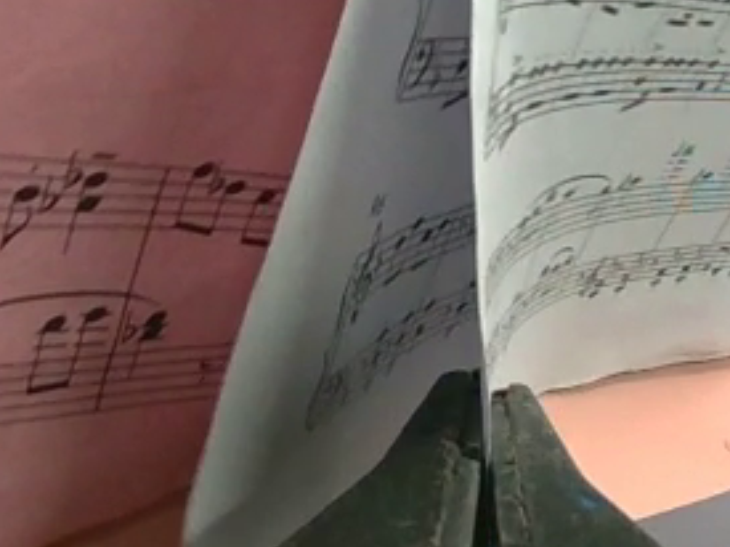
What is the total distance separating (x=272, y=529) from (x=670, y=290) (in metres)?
0.113

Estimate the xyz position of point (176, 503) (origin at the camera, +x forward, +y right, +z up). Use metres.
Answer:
(0.148, -0.023, -0.029)

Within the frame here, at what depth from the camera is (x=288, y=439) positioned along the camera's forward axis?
5.48 inches

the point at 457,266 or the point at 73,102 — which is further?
the point at 457,266

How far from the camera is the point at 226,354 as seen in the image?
0.454ft

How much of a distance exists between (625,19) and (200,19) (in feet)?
0.233

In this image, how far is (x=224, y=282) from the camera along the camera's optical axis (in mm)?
131

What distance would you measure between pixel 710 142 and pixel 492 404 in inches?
3.28

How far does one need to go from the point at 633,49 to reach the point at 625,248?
48mm

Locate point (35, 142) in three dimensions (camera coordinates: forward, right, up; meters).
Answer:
(0.106, -0.029, 0.012)

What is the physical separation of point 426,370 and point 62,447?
5.4 centimetres

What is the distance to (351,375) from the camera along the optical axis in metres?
0.145

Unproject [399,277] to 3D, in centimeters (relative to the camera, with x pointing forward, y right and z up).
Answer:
(14.4, 0.5, 0.0)

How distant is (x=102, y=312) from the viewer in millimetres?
122

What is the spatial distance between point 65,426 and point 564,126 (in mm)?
80

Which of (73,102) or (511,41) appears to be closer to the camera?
(73,102)

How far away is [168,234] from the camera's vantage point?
0.122m

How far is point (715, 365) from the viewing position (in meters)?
0.276

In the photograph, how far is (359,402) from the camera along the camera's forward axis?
0.150 meters

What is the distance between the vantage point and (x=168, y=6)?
10.7 cm
